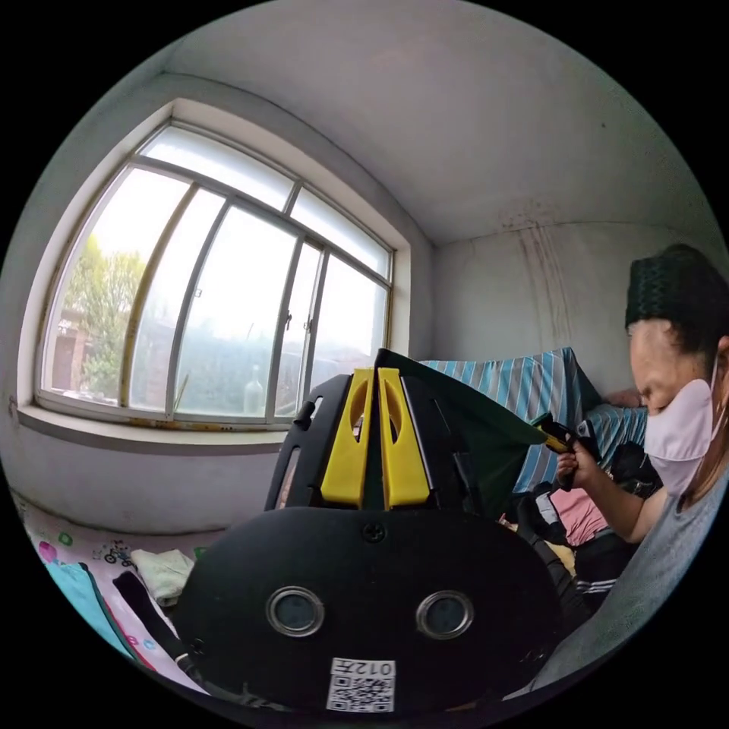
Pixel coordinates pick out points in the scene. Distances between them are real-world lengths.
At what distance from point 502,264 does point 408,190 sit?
156.7 centimetres

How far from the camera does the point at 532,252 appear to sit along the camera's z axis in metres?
2.095

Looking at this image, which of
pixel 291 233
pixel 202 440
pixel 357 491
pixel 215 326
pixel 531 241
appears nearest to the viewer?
pixel 357 491

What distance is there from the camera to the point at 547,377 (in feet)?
4.276

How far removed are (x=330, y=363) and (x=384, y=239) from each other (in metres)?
1.721

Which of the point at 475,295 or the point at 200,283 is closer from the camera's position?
the point at 200,283

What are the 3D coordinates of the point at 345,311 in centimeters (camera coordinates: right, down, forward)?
(-21.1, -58.7, 203.5)

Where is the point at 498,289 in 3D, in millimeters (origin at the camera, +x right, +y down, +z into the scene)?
(1705, -1067, 2361)

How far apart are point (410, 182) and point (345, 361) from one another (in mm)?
2242

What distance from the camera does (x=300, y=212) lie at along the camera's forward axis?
5.201 feet

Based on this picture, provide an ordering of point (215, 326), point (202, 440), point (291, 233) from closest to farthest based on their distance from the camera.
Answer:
point (202, 440)
point (215, 326)
point (291, 233)

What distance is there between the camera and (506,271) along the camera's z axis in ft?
7.591

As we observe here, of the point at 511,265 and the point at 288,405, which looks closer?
the point at 288,405

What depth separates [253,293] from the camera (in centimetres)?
131.1

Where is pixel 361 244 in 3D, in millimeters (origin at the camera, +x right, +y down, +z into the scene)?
(-73, -1450, 2199)

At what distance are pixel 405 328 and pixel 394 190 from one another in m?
1.750

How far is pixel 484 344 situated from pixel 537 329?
2.267 feet

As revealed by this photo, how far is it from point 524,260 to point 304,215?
2729 millimetres

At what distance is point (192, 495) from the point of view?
0.745 meters

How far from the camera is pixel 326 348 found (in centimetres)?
185.1

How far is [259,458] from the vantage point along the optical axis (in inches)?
40.94

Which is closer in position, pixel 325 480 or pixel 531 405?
pixel 325 480

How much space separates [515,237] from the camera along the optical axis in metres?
2.234
